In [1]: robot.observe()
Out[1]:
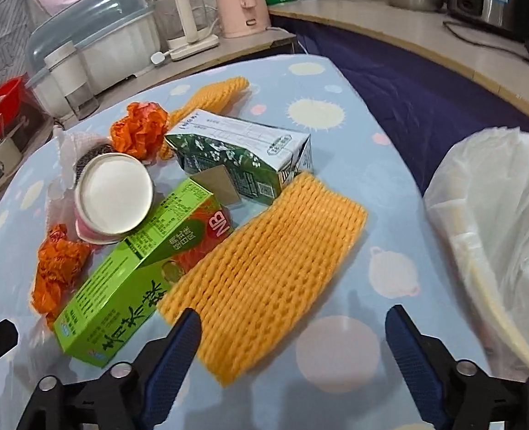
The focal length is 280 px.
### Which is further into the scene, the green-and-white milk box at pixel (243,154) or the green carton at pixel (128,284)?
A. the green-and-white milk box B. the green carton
A

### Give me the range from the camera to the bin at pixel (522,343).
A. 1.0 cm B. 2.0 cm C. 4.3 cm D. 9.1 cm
D

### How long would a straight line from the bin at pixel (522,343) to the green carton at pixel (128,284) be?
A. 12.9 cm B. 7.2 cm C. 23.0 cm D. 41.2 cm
C

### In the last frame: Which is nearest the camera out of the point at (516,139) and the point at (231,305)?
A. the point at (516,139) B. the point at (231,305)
B

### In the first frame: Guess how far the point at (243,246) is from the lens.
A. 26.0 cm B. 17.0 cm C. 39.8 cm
B

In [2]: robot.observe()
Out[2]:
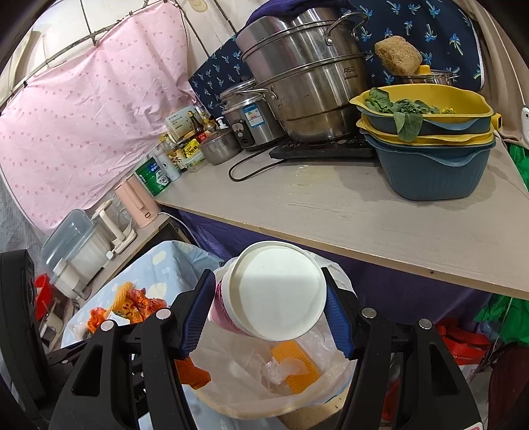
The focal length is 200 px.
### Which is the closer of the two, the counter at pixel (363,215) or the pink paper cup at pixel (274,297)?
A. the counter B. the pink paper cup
B

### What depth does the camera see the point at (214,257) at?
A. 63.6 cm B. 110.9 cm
A

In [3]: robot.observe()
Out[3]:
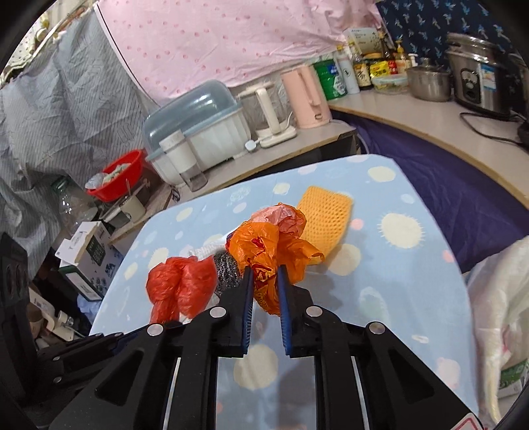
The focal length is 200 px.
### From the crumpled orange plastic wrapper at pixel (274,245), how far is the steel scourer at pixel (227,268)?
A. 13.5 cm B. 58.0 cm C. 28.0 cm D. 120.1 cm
A

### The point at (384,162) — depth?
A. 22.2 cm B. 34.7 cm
B

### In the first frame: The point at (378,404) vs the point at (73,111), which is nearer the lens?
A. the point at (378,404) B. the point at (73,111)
A

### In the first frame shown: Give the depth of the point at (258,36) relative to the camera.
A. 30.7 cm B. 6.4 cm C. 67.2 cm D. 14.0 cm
C

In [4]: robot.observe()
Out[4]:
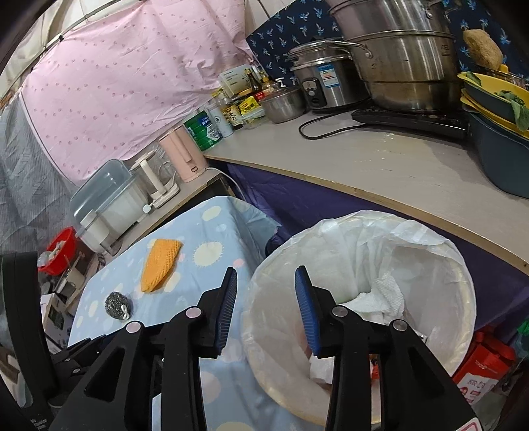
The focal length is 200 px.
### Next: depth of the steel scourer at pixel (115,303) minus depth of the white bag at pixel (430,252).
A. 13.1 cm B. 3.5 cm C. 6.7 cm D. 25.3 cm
A

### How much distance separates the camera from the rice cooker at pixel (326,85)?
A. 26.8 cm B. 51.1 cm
B

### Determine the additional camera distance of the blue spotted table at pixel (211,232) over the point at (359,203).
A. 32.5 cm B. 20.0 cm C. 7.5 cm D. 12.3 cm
D

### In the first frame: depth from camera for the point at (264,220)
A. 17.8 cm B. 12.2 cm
A

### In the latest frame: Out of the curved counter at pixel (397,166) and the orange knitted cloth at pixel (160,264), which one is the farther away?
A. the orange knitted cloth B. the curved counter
A

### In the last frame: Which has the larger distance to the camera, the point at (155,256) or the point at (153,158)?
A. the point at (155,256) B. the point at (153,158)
B

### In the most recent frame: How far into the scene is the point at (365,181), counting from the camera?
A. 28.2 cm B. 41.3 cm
A

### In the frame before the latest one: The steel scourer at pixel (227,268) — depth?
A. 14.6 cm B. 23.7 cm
B

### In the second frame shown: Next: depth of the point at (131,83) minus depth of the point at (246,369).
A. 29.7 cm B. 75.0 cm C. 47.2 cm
C

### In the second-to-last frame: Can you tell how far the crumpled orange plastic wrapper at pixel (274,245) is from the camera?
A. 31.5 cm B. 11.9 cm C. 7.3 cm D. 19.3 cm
B

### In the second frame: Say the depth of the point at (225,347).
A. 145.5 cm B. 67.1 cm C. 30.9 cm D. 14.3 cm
C

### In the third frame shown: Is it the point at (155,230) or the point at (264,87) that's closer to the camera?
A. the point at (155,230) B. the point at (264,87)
A

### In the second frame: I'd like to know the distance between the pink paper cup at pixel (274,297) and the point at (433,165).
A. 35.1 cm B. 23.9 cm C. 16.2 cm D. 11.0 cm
B

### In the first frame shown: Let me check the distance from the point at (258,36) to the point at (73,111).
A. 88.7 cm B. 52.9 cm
B

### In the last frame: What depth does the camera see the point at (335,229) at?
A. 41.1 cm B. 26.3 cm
B

